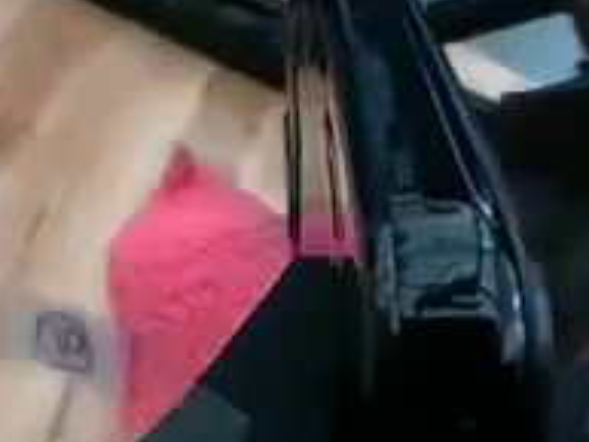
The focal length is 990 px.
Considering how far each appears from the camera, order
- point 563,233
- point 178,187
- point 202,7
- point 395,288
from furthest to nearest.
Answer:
point 202,7 → point 178,187 → point 563,233 → point 395,288

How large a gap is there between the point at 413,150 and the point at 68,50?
1.463 feet

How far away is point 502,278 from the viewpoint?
0.07 m

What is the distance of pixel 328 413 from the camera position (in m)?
0.07

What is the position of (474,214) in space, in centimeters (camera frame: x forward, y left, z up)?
(7.6, -1.4, 0.1)

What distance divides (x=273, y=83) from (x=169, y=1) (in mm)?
74

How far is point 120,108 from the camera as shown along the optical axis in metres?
0.48

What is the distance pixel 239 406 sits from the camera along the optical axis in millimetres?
72

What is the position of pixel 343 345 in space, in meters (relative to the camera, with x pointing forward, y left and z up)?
(0.085, -0.004, -0.010)

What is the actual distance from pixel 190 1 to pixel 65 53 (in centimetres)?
8.7

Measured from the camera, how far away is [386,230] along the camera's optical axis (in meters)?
0.08

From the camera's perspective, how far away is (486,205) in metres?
0.08

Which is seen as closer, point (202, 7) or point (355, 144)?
point (355, 144)

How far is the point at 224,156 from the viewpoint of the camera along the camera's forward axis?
490mm

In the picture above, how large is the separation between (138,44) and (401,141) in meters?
0.47

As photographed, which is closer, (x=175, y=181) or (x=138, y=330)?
(x=138, y=330)

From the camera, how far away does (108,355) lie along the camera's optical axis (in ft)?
1.19

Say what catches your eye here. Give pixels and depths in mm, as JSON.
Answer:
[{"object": "smartphone", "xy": [379, 190], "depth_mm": 79}]
